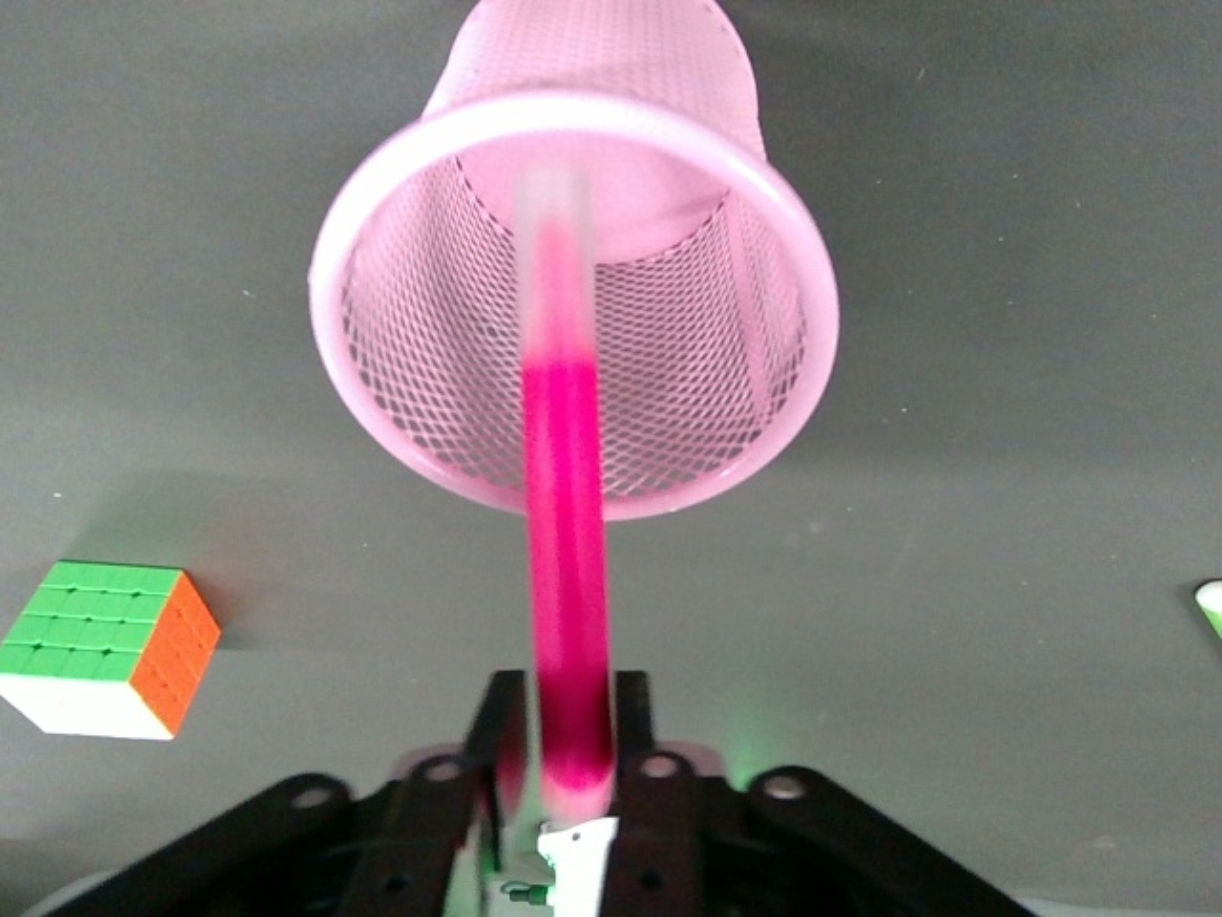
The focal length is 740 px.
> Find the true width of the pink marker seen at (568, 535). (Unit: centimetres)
~1.4 centimetres
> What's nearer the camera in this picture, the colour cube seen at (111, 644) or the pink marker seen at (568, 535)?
the pink marker
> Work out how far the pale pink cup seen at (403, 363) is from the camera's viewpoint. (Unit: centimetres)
~15.0 centimetres
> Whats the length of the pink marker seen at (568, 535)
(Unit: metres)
~0.120 metres
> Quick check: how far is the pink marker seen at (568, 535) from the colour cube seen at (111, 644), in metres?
~0.295 metres
